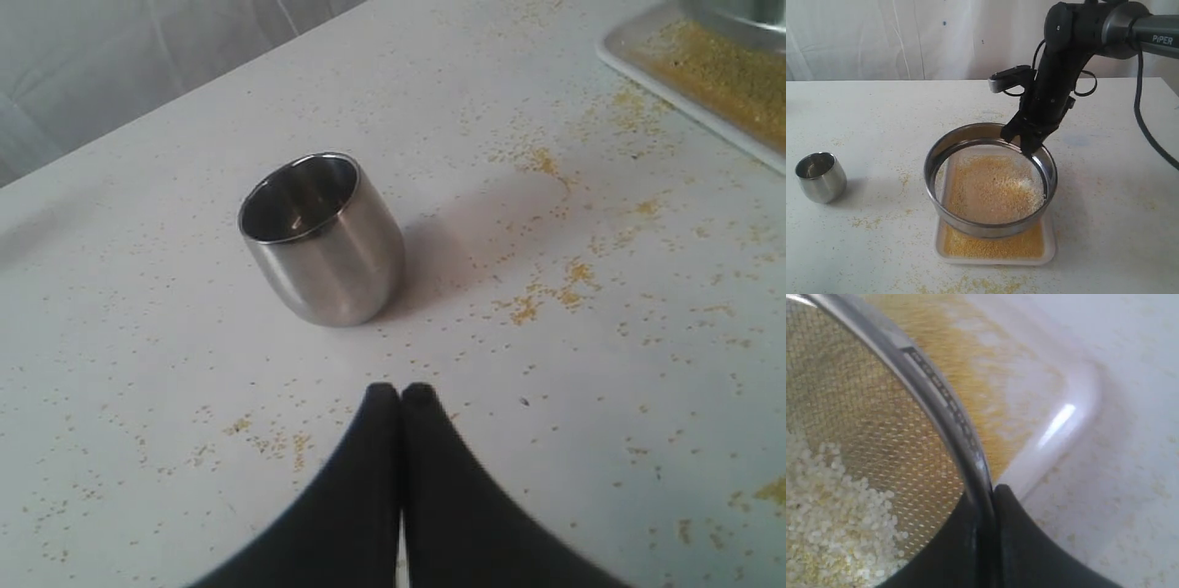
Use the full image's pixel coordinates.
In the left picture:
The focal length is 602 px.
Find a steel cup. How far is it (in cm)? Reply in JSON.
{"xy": [322, 240], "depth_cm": 27.9}
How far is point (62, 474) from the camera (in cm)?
33.3
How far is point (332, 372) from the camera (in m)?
0.312
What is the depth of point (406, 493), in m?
0.092
